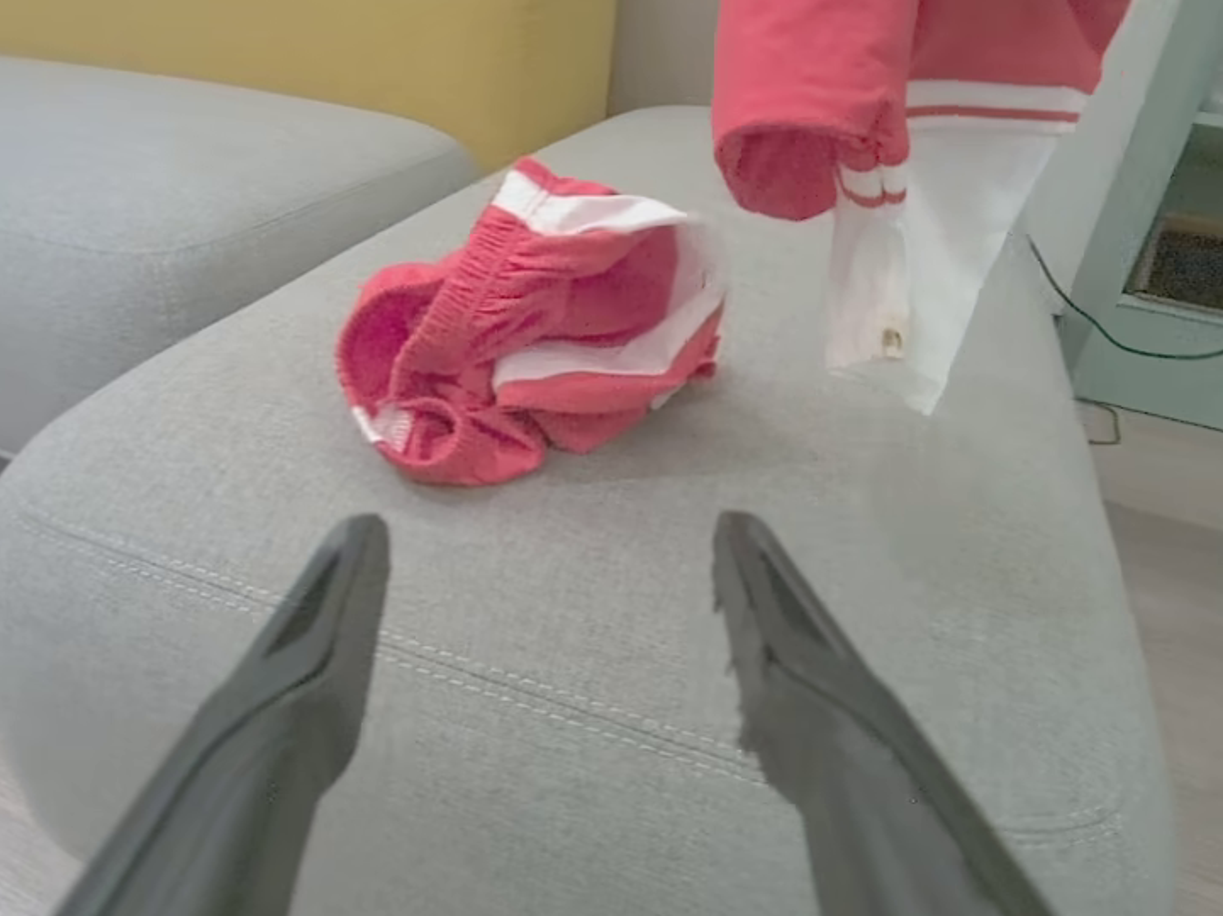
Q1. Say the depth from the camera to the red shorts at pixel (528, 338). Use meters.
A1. 0.351 m

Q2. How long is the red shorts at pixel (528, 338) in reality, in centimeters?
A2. 16.2 cm

